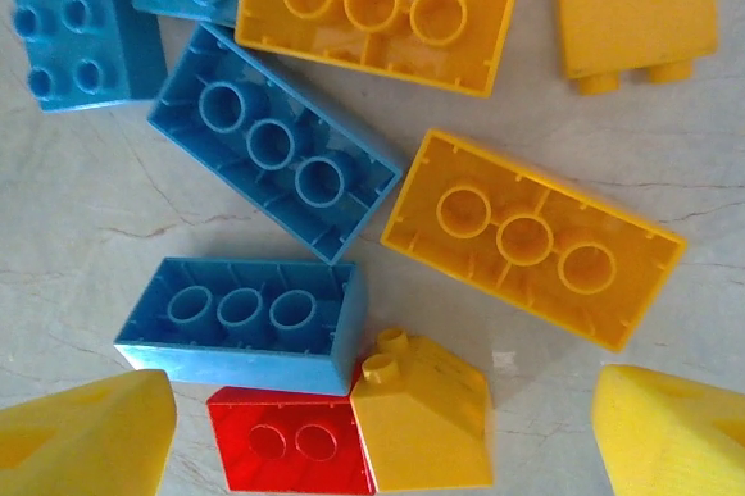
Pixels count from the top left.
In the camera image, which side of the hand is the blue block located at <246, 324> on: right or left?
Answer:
Left.
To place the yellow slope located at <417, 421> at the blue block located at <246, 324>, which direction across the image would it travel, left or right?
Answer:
Left.
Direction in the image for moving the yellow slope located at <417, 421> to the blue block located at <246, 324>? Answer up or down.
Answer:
Up.
